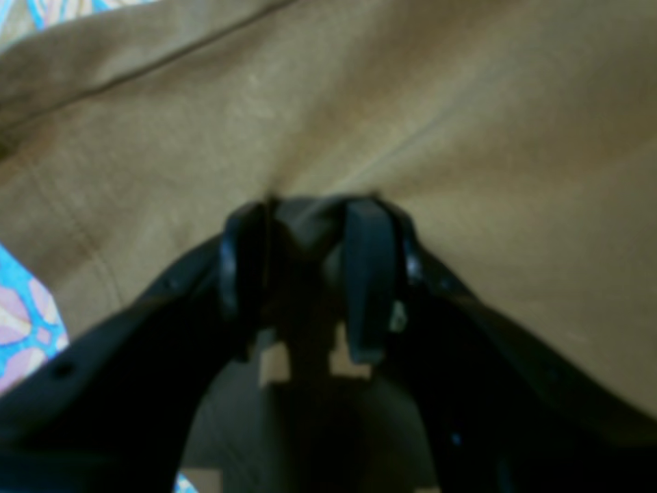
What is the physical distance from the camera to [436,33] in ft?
0.32

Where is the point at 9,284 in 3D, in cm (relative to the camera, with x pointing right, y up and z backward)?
(-9.8, -1.2, -11.0)

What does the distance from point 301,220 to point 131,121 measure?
0.05 m

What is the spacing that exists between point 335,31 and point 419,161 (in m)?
0.04

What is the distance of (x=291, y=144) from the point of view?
100mm

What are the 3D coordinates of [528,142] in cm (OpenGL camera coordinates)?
(5.2, 2.7, -9.8)

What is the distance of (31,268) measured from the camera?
10.7 centimetres

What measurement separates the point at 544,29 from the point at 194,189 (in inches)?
4.00

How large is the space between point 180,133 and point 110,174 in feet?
0.07

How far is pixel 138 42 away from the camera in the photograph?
9.7 cm

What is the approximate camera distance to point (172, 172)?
10.1 cm

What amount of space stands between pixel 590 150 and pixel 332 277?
0.07 metres

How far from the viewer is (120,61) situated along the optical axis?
0.318 feet

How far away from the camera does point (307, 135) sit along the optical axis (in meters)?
0.10

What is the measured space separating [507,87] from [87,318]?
0.13 metres

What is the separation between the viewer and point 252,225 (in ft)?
0.30

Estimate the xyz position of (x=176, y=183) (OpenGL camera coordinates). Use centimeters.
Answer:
(-4.2, 1.7, -10.1)

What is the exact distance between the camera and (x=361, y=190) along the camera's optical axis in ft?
0.33
